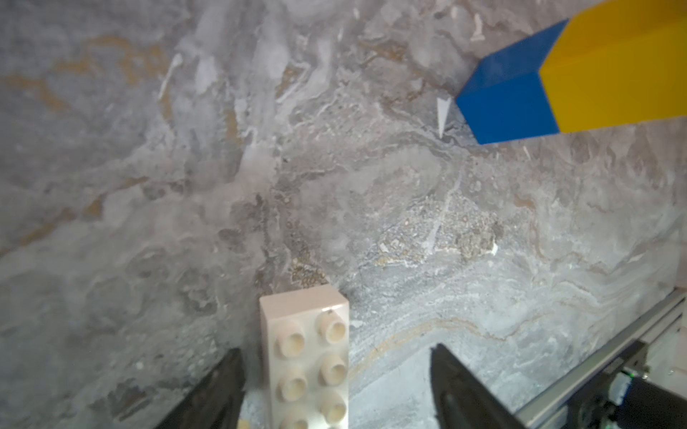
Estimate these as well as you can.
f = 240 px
- From the wrist camera view, is the white brick on the gripper's left side? (yes/no)
- Yes
